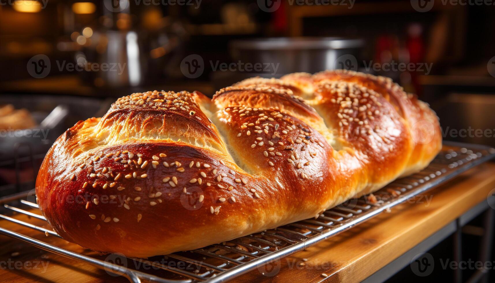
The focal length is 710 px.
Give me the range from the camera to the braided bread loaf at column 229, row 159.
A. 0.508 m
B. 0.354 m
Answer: A. 0.508 m
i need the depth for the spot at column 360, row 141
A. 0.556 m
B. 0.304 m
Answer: A. 0.556 m
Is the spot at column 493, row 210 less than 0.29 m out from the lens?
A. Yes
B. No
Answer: B. No
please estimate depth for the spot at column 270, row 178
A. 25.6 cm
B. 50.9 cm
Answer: B. 50.9 cm
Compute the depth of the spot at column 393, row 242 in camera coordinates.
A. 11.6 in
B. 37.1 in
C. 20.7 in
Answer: C. 20.7 in
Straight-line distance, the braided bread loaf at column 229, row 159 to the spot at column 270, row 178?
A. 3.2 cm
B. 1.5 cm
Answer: A. 3.2 cm
